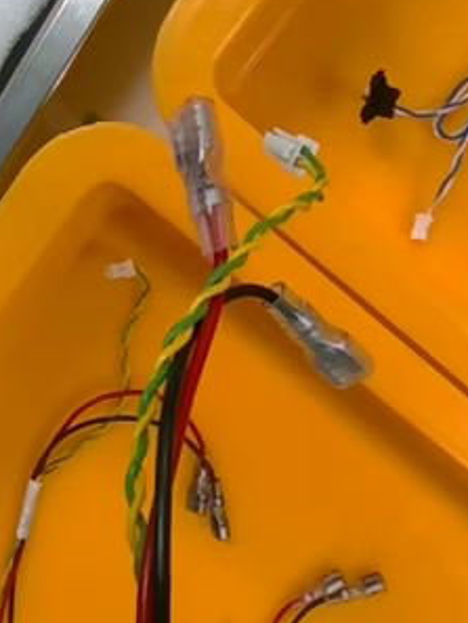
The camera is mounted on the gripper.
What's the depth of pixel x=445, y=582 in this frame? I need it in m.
I'd say 0.302 metres.
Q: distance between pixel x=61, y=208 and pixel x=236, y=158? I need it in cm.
Around 4.6 centimetres, point to point.
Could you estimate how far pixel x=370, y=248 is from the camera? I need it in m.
Looks like 0.223 metres.
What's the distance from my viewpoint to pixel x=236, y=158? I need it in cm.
Pixel x=236, y=158 sits about 21.9 centimetres away.
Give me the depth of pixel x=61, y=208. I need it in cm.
Somewhere near 21.7 centimetres.
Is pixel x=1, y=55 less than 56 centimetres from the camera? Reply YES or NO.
YES
